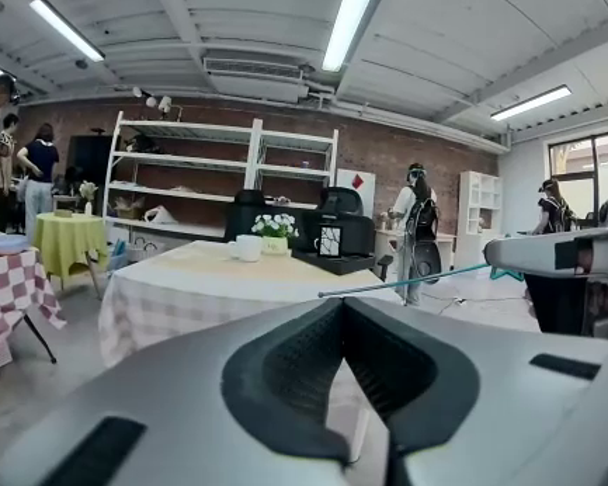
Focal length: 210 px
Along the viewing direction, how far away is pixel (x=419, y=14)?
Maybe 102.2 cm.

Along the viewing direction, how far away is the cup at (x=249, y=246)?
Maybe 81.5 cm.

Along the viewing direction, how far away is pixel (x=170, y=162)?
Maybe 254.3 cm.

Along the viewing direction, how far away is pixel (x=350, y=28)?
Maybe 112.3 cm.

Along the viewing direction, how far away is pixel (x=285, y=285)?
Maybe 62.8 cm.

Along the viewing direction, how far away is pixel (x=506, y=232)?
Maybe 318.7 cm.

